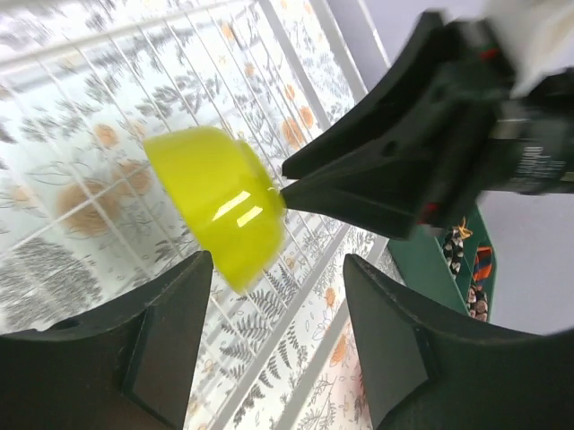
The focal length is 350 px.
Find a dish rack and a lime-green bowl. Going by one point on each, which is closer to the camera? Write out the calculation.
Dish rack: pixel (90, 54), depth ≈ 27.4 cm
Lime-green bowl: pixel (220, 202), depth ≈ 17.8 cm
Compare the depths: 17.8 < 27.4
Closer to the camera: lime-green bowl
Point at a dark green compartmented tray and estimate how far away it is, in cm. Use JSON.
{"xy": [444, 269], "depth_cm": 51.7}
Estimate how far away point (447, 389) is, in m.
0.06
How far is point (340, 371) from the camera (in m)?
0.43
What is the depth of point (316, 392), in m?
0.39
